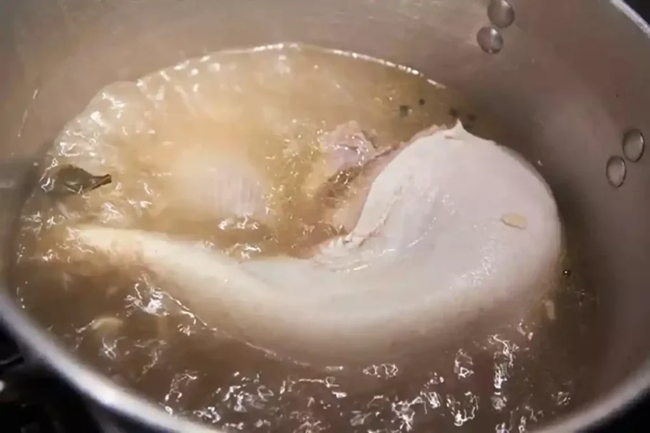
Seen from the camera, the submerged meat at <382, 264> lies at a depth of 21.0 inches.
Measured point to point, the dark herb leaf at <73, 181> and the submerged meat at <382, 264> are 7.3 inches apart.
The z-distance from the camera to the dark herb leaf is 23.6 inches.
From the viewpoint of this photo, point <626, 41> is 22.6 inches away.
The estimated distance from point <619, 142> to point <359, 156> is 5.7 inches.
The vector from point <460, 85> to point <626, 41> has a length of 5.2 inches.
